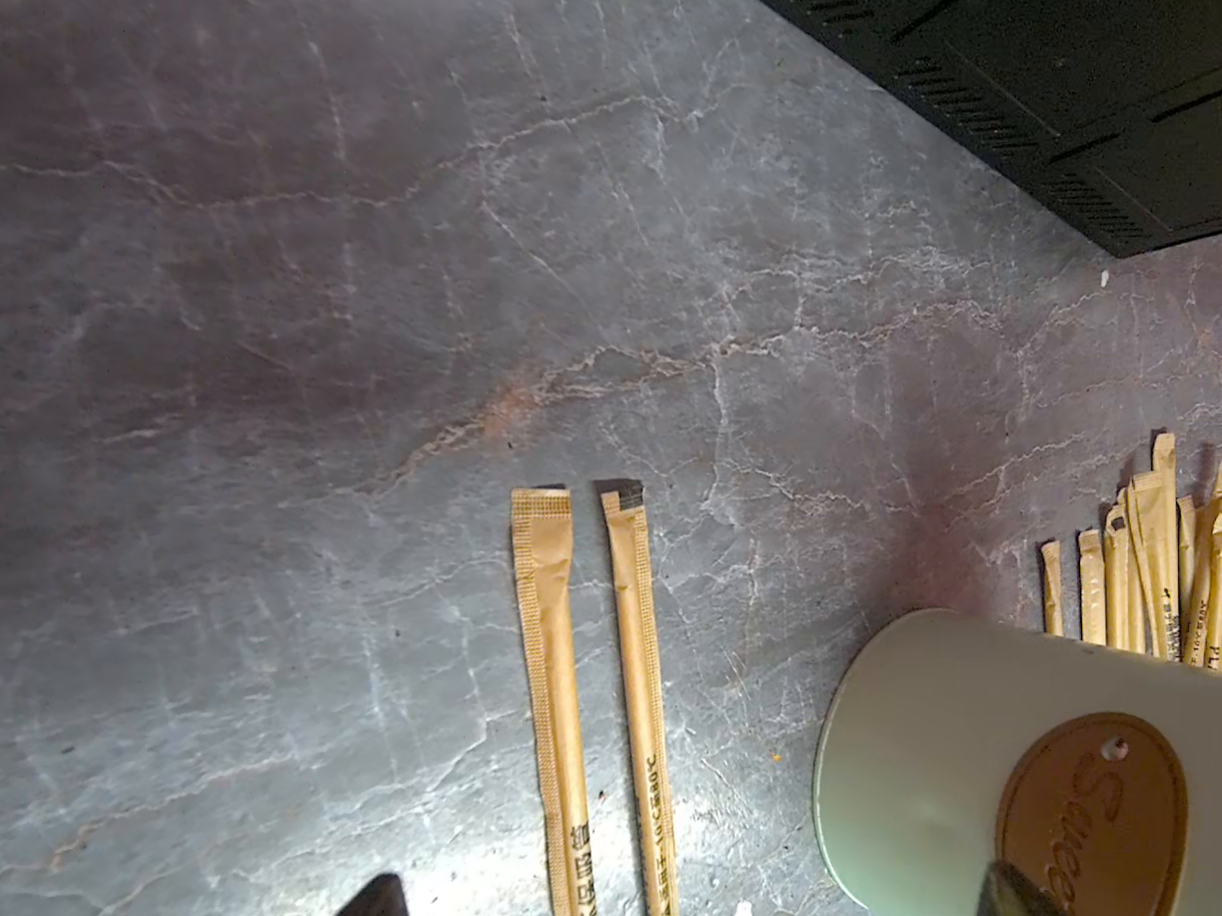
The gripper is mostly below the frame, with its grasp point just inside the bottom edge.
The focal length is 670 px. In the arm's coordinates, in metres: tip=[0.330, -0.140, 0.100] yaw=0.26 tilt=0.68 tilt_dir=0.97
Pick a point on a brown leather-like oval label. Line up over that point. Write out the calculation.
Brown leather-like oval label: at (1090, 822)
Where the gripper would land: (510, 719)
Gap right in the picture: about 0.108 m
Gap up in the picture: about -0.017 m
Picture right, in the arm's axes = (cos(yaw), sin(yaw)) = (cos(0.26), sin(0.26)) = (0.966, 0.257)
Picture up, in the arm's axes = (-sin(yaw), cos(yaw)) = (-0.257, 0.966)
Move = gap right * picture right + gap up * picture up = 0.108 * (0.966, 0.257) + (-0.017) * (-0.257, 0.966) = (0.109, 0.011) m
Goal = tip + move = (0.330, -0.140) + (0.109, 0.011) = (0.439, -0.129) m
Distance to move = sqrt(0.109^2 + 0.011^2) = 0.110 m
Lined up before the move (within 0.02 m)? 0.110 >= 0.02, so no
